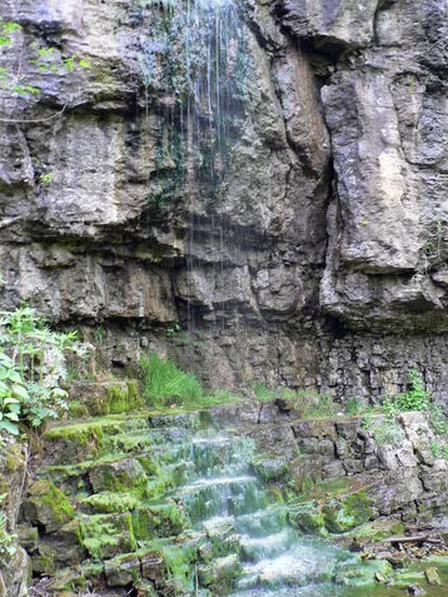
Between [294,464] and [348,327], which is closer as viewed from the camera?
[294,464]

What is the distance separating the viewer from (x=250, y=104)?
28.7 feet

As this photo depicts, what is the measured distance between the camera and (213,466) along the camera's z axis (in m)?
7.12

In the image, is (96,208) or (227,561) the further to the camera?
(96,208)

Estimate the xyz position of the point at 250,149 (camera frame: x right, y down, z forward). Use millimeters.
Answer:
(392, -2171, 8961)

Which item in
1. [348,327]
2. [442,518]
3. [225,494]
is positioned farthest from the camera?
[348,327]

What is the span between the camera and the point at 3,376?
3733 millimetres

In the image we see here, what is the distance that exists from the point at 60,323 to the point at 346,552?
457 cm

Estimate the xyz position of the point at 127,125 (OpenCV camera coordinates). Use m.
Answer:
(-1.27, -2.26, 8.01)

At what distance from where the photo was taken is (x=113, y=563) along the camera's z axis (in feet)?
17.1

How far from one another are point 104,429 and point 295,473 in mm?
2666

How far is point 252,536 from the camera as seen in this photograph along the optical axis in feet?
21.6

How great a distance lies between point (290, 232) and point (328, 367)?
2275mm

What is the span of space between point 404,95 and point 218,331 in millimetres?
4568

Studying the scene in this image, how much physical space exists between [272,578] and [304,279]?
5.16 meters

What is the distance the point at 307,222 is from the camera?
32.3 feet

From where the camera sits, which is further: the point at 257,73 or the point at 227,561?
the point at 257,73

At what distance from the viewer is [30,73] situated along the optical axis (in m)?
7.28

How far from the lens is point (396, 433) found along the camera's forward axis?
8.68 m

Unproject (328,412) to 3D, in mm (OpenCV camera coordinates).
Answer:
(1564, 1702, 9372)

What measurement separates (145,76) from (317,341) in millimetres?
5061

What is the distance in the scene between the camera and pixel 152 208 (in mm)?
8440

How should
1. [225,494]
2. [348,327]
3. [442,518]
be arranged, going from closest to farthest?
[225,494] < [442,518] < [348,327]
